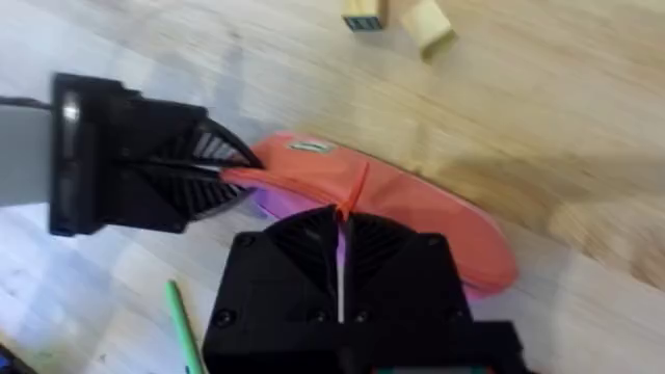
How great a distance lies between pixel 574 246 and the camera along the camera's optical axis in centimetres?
29.0

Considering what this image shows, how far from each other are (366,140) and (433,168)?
63mm

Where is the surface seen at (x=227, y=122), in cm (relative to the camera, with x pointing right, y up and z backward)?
(-10.8, 5.9, -37.5)

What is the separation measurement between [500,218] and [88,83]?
0.305 m

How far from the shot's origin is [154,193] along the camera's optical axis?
25.0 centimetres

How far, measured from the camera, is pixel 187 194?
0.861ft

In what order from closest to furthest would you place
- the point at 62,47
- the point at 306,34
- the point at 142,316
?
the point at 306,34, the point at 142,316, the point at 62,47

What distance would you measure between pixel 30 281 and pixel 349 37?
0.450 meters

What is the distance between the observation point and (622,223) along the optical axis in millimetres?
282

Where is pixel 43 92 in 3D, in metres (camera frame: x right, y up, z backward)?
(-0.342, 0.103, -0.442)

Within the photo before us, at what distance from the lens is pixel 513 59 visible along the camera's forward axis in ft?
0.998

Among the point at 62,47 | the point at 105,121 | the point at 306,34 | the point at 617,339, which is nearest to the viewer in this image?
the point at 105,121

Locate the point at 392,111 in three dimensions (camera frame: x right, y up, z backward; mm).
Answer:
(48, 61, -330)

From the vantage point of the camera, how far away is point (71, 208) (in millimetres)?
233

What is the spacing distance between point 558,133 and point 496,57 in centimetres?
7.7

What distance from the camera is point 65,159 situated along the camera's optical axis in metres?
0.227

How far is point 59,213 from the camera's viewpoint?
9.24 inches

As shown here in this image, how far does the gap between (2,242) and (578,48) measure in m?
0.630

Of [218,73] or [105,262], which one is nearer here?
[218,73]

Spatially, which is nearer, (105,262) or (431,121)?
(431,121)

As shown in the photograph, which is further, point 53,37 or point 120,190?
point 53,37

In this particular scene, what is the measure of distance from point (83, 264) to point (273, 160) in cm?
28.7

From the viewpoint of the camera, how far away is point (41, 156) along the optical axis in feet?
0.730
